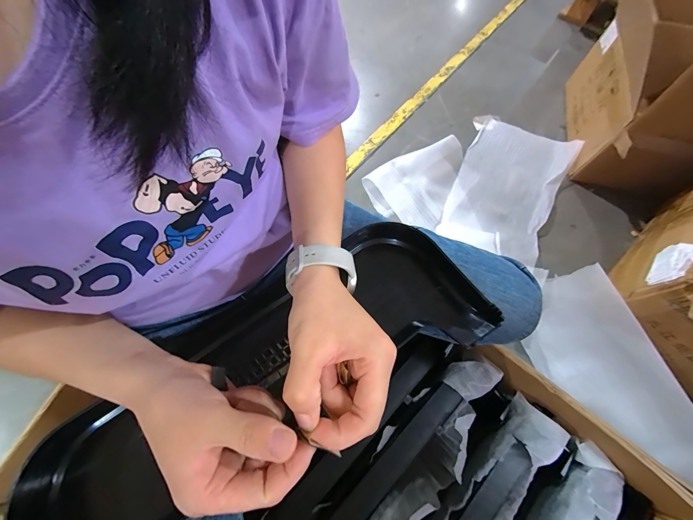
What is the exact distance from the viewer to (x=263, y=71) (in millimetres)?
184

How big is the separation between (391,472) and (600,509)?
0.33 metres

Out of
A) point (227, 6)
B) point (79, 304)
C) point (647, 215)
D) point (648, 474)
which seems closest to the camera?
point (227, 6)

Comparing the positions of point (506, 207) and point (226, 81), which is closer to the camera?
point (226, 81)

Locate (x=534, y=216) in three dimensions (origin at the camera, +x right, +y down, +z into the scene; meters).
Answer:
(0.578, -0.133, 0.905)

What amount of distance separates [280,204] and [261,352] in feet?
0.57

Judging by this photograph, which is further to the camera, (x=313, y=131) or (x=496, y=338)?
(x=496, y=338)

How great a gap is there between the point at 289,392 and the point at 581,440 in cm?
59.1

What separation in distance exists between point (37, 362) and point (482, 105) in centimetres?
136.2

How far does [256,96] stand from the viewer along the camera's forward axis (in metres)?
0.20

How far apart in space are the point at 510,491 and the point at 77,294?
635 mm

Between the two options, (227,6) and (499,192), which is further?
(499,192)

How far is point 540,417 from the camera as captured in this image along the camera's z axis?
504mm

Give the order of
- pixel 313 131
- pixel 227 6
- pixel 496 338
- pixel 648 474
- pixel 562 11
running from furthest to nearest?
pixel 562 11, pixel 648 474, pixel 496 338, pixel 313 131, pixel 227 6

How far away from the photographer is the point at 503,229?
35.22 inches

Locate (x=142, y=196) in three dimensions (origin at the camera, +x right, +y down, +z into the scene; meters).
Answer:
(-0.127, -0.040, 0.182)

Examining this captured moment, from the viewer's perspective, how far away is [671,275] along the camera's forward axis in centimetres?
61.9

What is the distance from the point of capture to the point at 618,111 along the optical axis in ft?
2.80

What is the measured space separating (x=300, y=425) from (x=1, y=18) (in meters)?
0.23

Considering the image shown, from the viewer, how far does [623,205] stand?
94.0cm

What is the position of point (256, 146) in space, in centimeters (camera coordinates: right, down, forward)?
(-6.6, -8.3, 21.6)

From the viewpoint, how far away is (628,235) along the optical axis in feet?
2.97

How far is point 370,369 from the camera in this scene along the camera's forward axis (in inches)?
7.17
